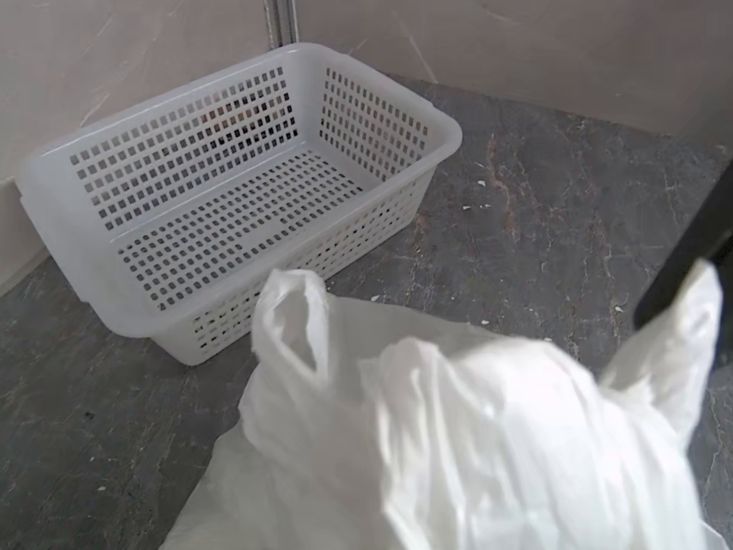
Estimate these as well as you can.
Pixel (282,154) sits 63.2 cm from the camera.
The distance from pixel (19,435) to pixel (56,83) is 32.8 cm.
Seen from the camera, pixel (56,83) lies further off than pixel (524,399) by about 45.7 cm.
Measured in 3D, the distance from pixel (524,399) to pixel (629,113) is 78.2 cm.
From the lens, pixel (23,472) is about 38.1 cm away.
For pixel (19,435) versus pixel (107,1), the deeper object is pixel (107,1).
Pixel (629,113) lies at roughly 73.2 cm from the camera.
